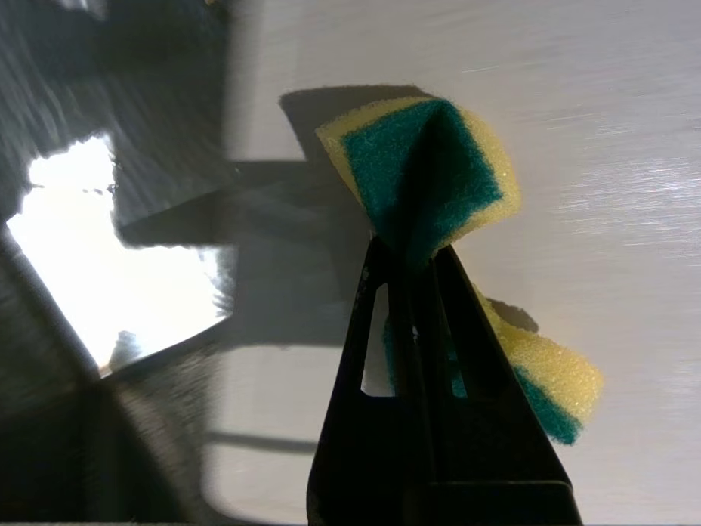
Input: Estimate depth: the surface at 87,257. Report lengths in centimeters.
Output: approximately 35.6 cm
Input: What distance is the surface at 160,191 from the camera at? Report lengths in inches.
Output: approximately 14.4 in
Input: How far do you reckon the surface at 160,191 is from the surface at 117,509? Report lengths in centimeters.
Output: approximately 21.1 cm
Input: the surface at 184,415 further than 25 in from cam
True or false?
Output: false
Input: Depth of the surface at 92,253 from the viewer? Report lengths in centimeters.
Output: approximately 35.7 cm
